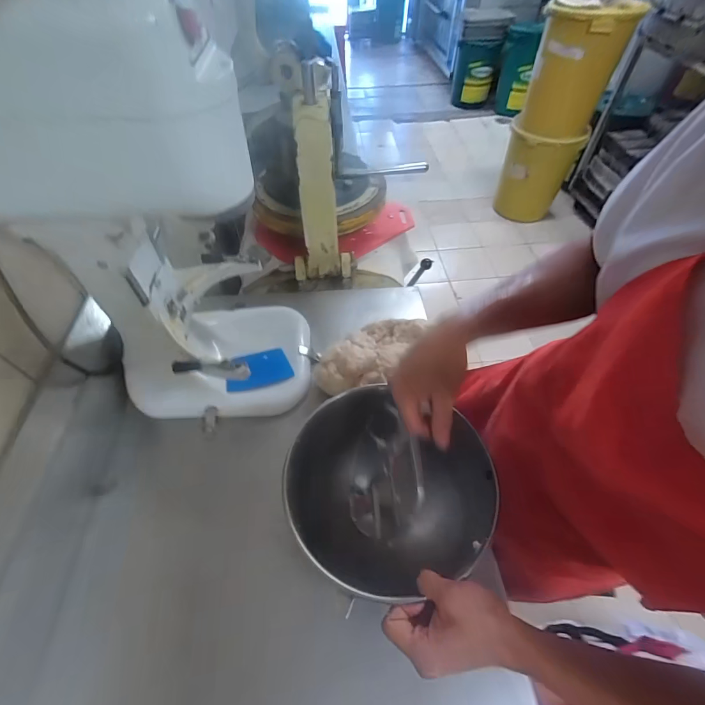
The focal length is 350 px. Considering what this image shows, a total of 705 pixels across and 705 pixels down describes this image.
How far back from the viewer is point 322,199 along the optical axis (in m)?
0.779

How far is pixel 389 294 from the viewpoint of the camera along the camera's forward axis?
887 mm

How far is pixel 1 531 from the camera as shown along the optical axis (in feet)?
1.524

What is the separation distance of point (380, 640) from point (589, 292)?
59.1 centimetres

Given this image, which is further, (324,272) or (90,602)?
(324,272)

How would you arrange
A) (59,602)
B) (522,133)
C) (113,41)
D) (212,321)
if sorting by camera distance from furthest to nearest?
1. (522,133)
2. (212,321)
3. (59,602)
4. (113,41)

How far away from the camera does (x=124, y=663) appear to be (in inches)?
21.06

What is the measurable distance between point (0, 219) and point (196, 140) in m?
0.253

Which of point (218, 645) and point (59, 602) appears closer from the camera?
point (59, 602)

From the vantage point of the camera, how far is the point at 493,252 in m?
2.213

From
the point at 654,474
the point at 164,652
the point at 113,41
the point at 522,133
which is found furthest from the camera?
the point at 522,133

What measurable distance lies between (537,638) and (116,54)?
623 mm

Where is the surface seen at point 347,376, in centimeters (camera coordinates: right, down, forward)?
(-1.0, 4.5, 66.0)

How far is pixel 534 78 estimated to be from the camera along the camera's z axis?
1889 mm

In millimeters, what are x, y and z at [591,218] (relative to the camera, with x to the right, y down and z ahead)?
(1597, -898, 2369)

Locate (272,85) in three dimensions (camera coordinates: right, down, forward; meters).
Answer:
(-0.184, -0.613, 0.814)

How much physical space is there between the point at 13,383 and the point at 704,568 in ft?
2.548

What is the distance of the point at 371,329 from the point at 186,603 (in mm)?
593

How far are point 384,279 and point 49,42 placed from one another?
2.751 ft

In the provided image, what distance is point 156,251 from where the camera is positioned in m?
0.595

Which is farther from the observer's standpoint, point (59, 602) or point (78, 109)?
point (59, 602)

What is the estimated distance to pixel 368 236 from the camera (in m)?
1.081

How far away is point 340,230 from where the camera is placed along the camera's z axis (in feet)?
3.098
